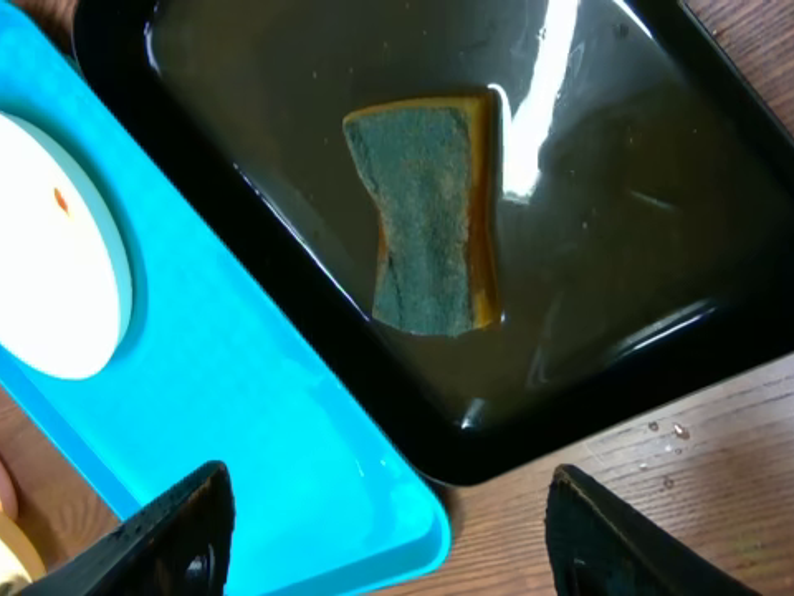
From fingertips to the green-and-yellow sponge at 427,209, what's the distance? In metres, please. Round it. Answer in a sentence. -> The distance from the fingertips to the green-and-yellow sponge at 427,209 is 0.14 metres.
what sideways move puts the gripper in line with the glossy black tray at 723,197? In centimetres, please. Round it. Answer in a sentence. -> The horizontal offset in the image from the tool tip to the glossy black tray at 723,197 is 12 centimetres to the right.
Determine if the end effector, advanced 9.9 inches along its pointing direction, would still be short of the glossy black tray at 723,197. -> no
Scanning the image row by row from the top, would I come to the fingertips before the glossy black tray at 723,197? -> No.
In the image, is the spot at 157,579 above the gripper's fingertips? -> No.
